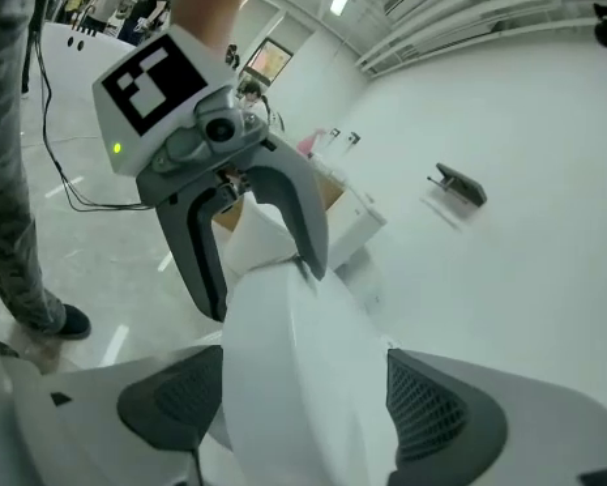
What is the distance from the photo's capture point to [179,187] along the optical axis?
0.117 meters

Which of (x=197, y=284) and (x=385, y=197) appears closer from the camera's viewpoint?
(x=197, y=284)

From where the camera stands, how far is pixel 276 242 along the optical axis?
94.0 cm

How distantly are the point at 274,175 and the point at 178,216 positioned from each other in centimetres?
7.4

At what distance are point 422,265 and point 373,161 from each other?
1180 millimetres

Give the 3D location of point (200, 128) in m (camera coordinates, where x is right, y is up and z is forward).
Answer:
(-0.063, 0.070, 0.104)

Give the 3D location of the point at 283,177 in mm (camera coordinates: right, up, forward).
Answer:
(-14, 48, 140)

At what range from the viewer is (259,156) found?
13.3cm

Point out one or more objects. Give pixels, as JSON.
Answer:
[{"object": "lid", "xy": [307, 392]}]

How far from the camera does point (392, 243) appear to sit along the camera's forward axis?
96.3cm

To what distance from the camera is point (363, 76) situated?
11.670 ft

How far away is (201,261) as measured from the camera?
126 mm

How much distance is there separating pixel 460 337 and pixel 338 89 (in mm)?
4906

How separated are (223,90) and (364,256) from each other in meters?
1.075

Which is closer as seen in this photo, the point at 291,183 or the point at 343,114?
the point at 291,183

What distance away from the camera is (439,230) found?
2.499ft

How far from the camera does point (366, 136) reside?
2.068 m

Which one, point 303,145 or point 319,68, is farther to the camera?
point 319,68
